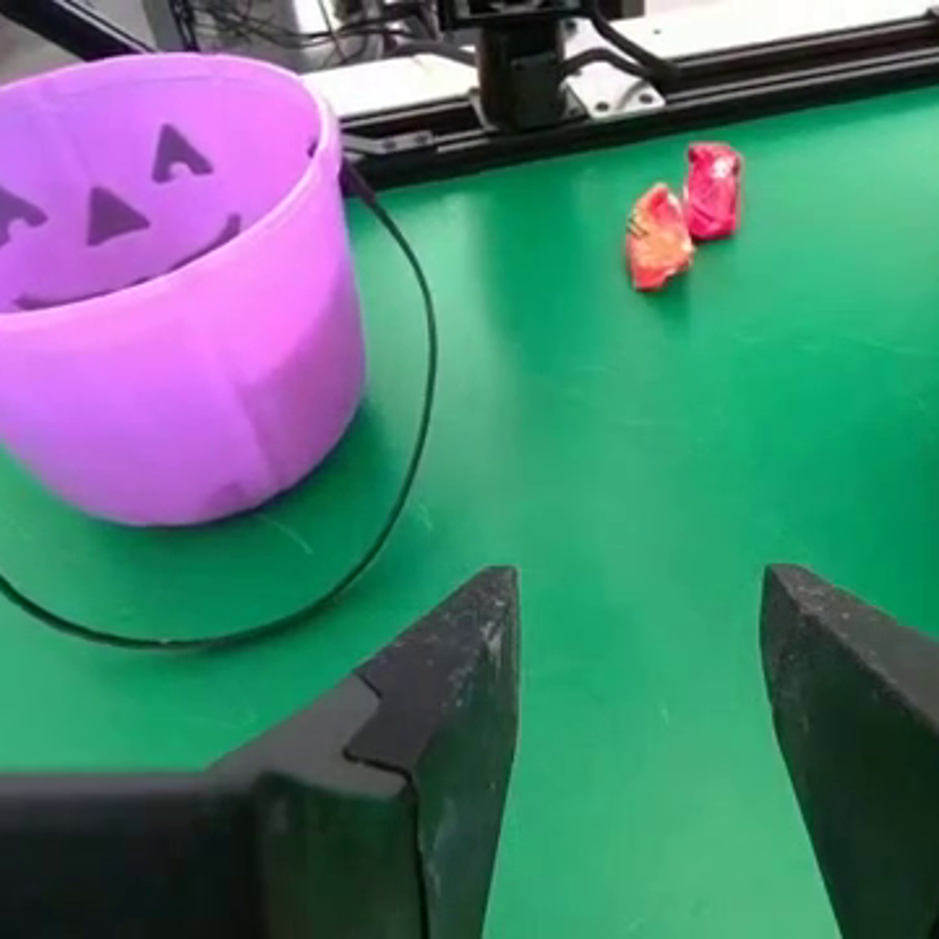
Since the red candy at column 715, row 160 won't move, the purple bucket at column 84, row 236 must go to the right in the image to meet it.
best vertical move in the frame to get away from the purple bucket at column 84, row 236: down
